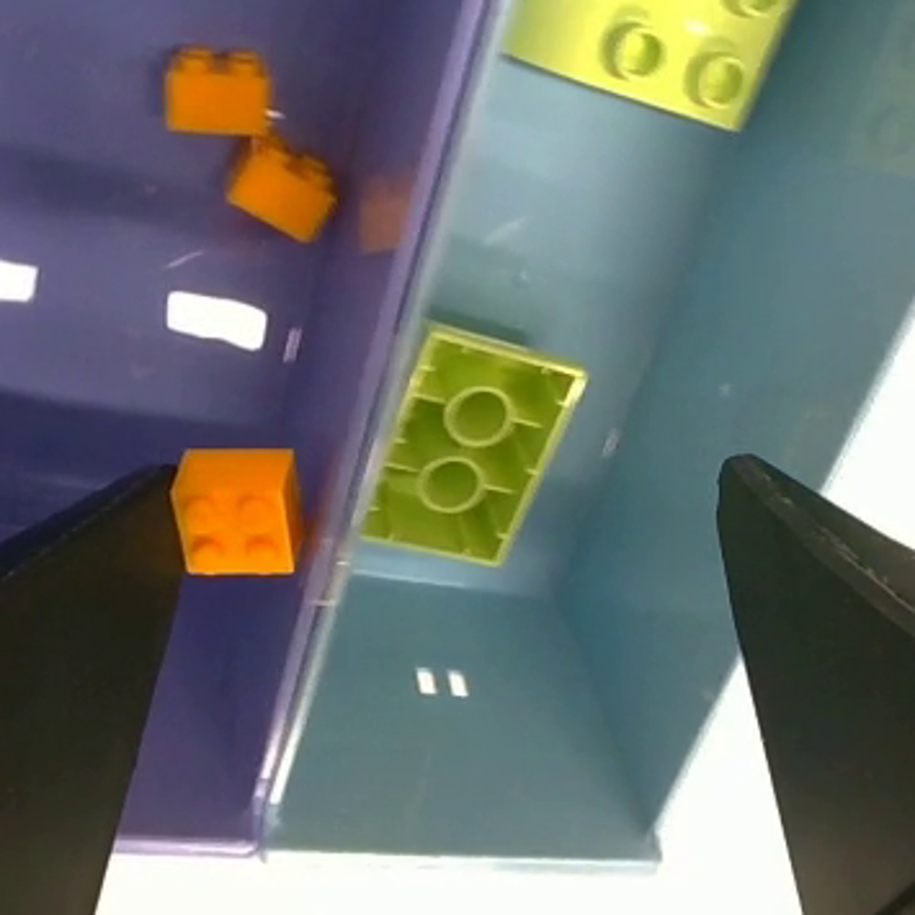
Measured from the fingertips, the orange lego @ [233, 493] is 3.1 centimetres away.
